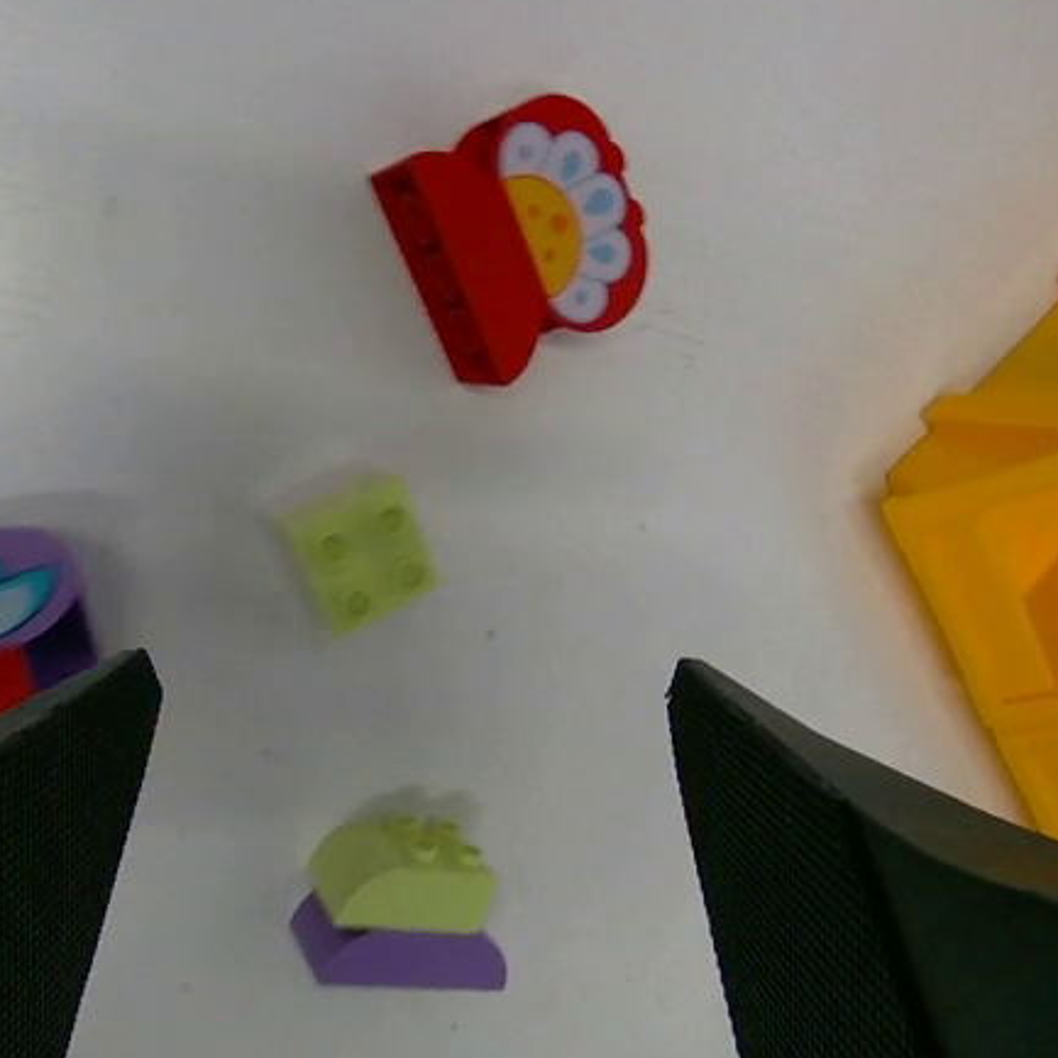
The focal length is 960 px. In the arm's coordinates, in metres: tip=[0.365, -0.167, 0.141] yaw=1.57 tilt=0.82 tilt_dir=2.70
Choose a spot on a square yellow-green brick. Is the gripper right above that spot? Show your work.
Square yellow-green brick: pixel (360, 546)
Where the gripper would land: (231, 551)
Error right in the image: about 0.024 m
Error up in the image: about 0.006 m
Image right, in the arm's axes = (cos(yaw), sin(yaw)) = (cos(1.57), sin(1.57)) = (0.001, 1.000)
Image up, in the arm's axes = (-sin(yaw), cos(yaw)) = (-1.000, 0.001)
Move = error right * image right + error up * image up = 0.024 * (0.001, 1.000) + 0.006 * (-1.000, 0.001) = (-0.006, 0.024) m
New position = tip + move = (0.365, -0.167) + (-0.006, 0.024) = (0.359, -0.143) m
Length of the move = sqrt((-0.006)^2 + 0.024^2) = 0.025 m
Lined up (within 0.02 m)? 0.025 >= 0.02, so no
